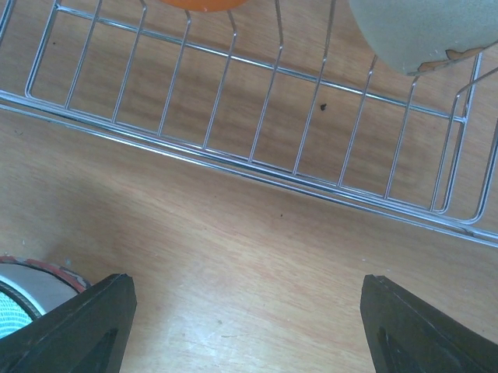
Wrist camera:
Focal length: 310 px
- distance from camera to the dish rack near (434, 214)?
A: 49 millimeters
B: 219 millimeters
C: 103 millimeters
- B
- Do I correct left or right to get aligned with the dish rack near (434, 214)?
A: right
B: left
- A
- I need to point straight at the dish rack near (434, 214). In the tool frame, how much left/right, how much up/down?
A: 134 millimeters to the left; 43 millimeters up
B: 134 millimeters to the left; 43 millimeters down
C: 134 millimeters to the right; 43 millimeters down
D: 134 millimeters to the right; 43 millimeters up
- C
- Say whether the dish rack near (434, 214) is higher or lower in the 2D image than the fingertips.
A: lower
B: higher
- B
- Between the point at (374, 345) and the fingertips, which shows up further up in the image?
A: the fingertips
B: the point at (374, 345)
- A
